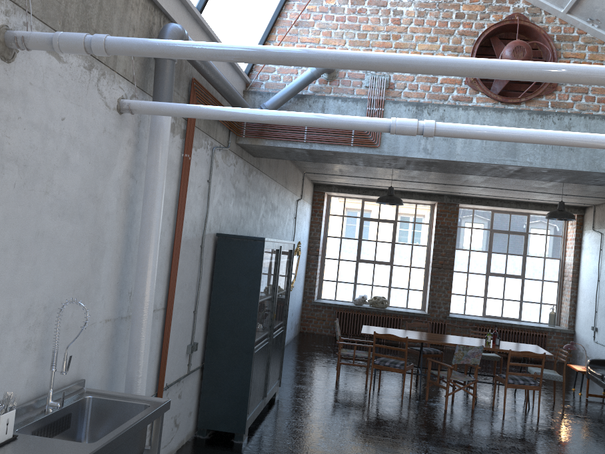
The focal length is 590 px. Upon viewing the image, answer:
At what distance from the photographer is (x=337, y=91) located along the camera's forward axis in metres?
7.27

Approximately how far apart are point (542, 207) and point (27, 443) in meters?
14.0

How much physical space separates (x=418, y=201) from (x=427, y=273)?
6.54 ft

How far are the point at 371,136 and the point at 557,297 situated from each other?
1058cm

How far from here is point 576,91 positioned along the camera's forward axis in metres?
6.89

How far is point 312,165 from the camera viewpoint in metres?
12.0

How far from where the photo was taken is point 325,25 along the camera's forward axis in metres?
7.32

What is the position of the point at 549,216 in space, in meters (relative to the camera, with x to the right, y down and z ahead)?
(4.25, -0.18, 10.10)

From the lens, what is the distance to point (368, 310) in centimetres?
1516

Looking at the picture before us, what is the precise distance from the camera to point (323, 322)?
50.5 ft

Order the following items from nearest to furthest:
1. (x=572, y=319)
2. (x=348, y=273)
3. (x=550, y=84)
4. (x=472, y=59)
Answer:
(x=472, y=59), (x=550, y=84), (x=572, y=319), (x=348, y=273)

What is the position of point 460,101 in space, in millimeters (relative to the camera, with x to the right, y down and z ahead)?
(1897, -1515, 7063)

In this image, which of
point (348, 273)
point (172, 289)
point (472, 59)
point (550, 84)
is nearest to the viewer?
point (472, 59)

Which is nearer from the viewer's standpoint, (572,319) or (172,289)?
(172,289)

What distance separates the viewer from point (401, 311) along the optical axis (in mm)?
15052

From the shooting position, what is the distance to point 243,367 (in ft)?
21.7

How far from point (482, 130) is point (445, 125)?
0.23 metres

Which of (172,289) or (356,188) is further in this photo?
(356,188)

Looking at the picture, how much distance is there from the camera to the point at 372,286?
16.0m

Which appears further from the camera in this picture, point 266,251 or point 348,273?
point 348,273

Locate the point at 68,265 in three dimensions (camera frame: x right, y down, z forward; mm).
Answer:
(-1447, 235, 3680)

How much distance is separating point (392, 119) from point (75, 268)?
225cm

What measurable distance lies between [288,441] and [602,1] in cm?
593
